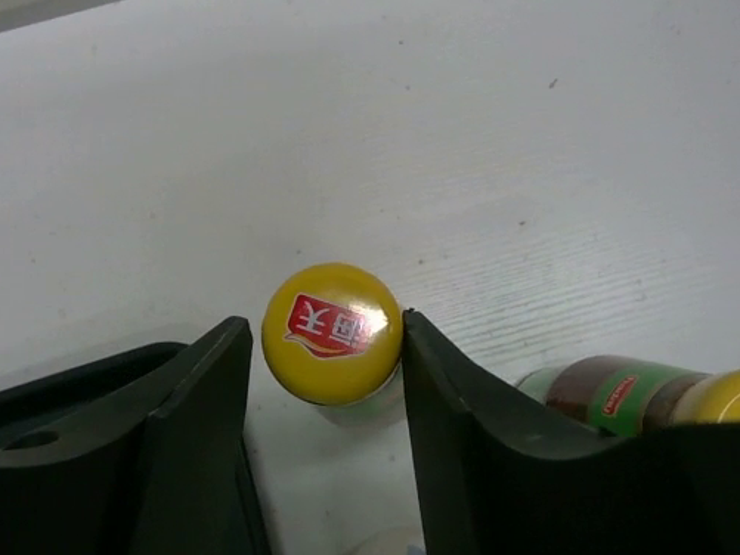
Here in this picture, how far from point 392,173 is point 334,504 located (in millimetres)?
185

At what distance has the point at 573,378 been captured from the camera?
219mm

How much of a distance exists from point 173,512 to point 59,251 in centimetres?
30.8

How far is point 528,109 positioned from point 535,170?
0.127 feet

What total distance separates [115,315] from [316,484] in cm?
15.1

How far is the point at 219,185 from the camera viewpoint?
0.35 metres

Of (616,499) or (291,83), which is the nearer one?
(616,499)

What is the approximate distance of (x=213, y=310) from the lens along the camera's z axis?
1.086 ft

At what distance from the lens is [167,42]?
0.37 metres

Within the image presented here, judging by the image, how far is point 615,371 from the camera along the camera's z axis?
0.20m

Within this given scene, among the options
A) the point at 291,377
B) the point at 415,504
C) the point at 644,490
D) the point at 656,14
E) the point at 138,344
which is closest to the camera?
the point at 644,490

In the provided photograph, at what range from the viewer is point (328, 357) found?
0.13 m

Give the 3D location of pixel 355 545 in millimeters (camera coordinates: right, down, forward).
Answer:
(-8, 136, 300)

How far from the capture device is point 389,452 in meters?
0.31

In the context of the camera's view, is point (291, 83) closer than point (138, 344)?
No

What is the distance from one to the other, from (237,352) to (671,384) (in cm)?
11.3

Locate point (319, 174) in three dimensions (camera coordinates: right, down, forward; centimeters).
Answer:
(-3.0, -6.1, 34.5)

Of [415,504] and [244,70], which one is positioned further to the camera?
[244,70]

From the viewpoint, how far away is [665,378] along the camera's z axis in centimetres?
16.5

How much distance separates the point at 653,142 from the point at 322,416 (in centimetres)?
24.4

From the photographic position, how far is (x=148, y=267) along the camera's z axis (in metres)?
0.34

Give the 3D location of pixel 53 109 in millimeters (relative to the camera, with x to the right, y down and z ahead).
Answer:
(-208, -110, 367)

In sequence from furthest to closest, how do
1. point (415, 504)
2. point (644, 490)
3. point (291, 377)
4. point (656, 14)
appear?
point (656, 14) > point (415, 504) > point (291, 377) > point (644, 490)
